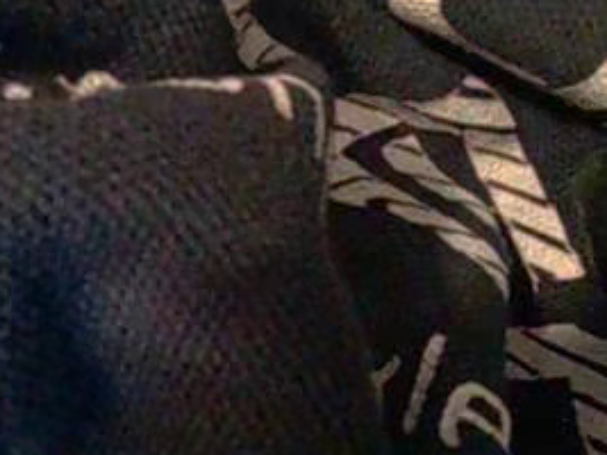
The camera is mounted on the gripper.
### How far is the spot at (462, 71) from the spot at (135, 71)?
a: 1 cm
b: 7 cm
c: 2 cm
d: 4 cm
d

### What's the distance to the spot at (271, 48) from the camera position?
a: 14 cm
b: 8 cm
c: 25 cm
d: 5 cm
b

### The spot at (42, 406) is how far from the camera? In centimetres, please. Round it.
5 cm

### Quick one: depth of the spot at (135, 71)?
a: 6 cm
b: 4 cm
a

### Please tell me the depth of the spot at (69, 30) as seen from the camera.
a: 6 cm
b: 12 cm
a

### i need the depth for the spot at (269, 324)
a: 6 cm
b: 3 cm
a

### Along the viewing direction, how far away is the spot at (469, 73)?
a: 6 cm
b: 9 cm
b

